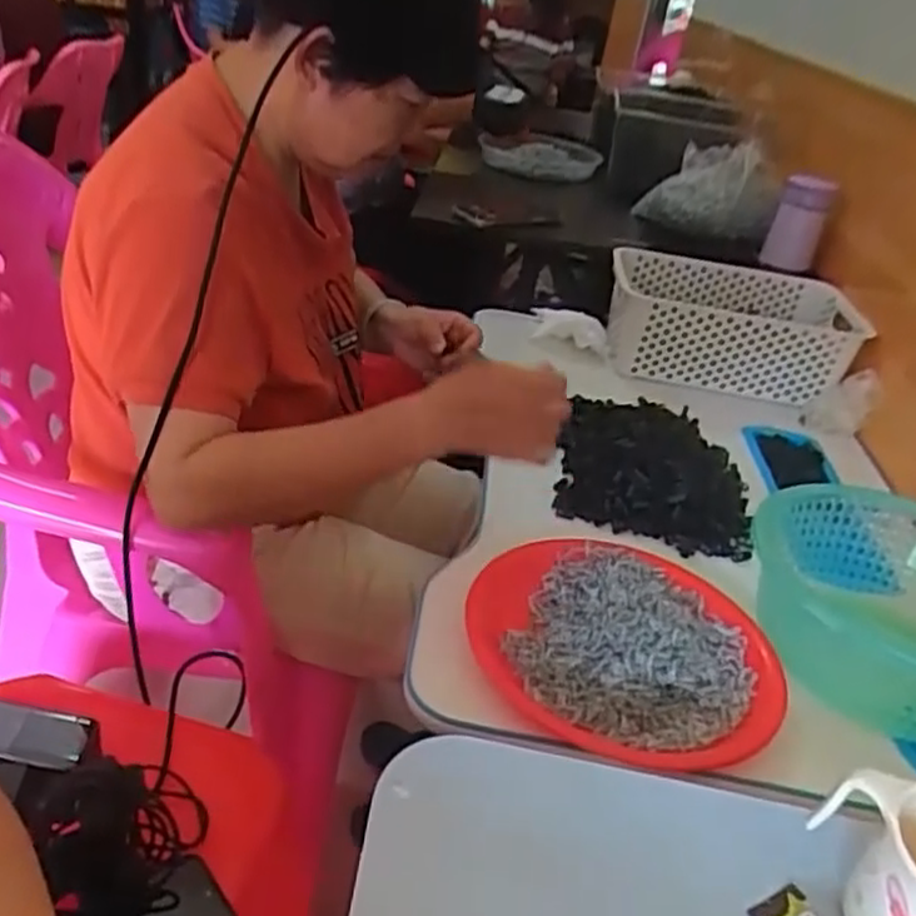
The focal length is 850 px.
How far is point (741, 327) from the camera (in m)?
1.040
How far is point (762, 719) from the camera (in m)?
0.620
